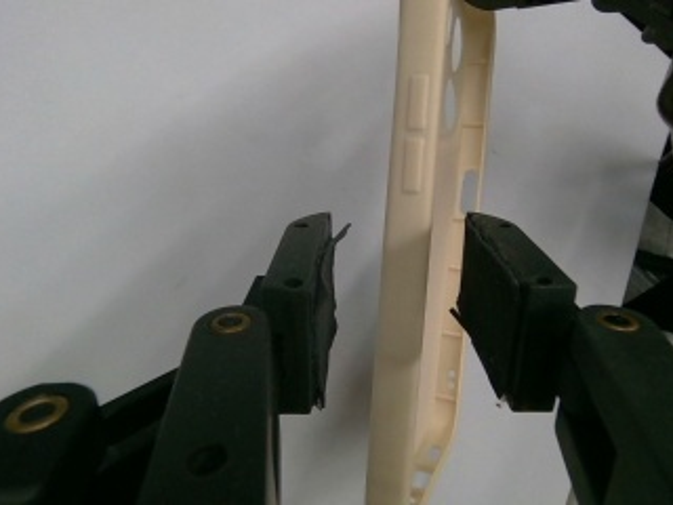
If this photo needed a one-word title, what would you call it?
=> Gripping
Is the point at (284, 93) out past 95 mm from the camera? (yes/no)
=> Yes
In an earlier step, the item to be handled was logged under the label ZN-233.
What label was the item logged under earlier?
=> It was logged under the label ZN-233.
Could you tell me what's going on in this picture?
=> Two black gripper fingers are positioned on either side of a cream-coloured phone case standing on its edge against a plain pale surface.
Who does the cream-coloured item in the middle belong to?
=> The photo can't tell me who owns it.
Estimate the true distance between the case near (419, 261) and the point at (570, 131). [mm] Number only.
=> 290
